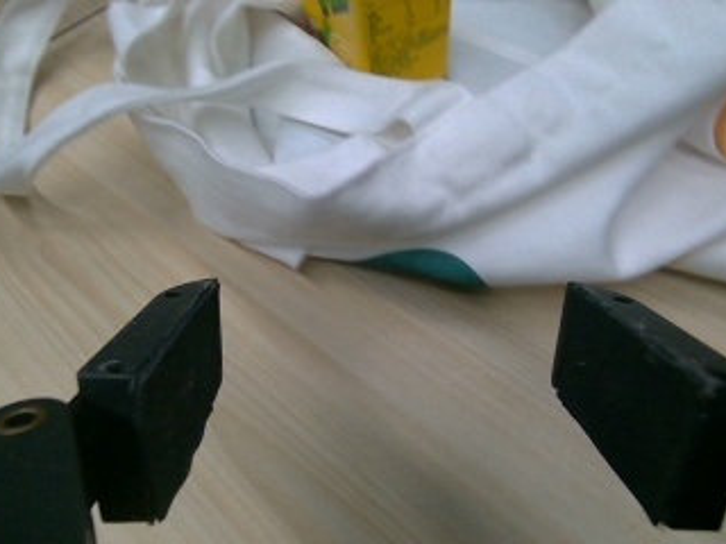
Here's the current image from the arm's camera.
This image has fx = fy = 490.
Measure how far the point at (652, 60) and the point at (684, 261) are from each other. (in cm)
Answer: 6.4 cm.
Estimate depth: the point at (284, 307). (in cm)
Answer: 17.7 cm.
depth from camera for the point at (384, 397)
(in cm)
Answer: 15.8 cm.
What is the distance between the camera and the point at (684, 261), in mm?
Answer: 164 mm.
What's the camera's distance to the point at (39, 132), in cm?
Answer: 16.9 cm.
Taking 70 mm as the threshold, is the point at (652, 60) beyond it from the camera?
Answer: Yes.
